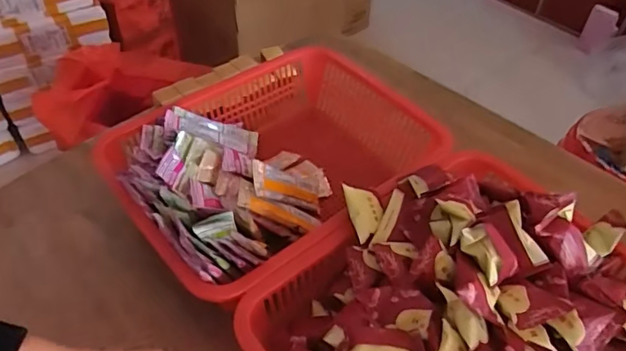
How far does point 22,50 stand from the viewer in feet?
4.95

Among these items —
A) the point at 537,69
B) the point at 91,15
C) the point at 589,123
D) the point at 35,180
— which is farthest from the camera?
the point at 537,69

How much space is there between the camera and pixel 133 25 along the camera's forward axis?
192.8 cm

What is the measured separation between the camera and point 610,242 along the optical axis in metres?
0.52

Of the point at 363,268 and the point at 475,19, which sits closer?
the point at 363,268

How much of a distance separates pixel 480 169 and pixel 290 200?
243 millimetres

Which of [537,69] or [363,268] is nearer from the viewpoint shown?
[363,268]

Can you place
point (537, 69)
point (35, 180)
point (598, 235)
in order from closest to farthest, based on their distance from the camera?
point (598, 235), point (35, 180), point (537, 69)

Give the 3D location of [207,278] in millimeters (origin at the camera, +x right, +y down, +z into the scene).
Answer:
(-106, 103, 511)

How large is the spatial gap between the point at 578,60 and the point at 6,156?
7.310 feet

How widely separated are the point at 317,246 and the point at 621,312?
0.29 meters

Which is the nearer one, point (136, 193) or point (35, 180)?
point (136, 193)

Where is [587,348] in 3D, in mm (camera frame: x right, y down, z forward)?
(239, 151, 445)

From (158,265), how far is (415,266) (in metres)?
0.32

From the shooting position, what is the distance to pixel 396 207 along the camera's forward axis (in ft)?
1.81

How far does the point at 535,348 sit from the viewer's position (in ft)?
1.36

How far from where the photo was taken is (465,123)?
0.84 metres

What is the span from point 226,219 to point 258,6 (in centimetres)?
127.3

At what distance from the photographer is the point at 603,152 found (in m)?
1.16

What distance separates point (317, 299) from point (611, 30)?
2.27 meters

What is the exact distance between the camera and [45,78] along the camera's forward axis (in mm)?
1596

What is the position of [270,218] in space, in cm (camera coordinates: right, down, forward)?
(-5.0, 5.1, 61.4)

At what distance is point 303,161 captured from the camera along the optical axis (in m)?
0.76
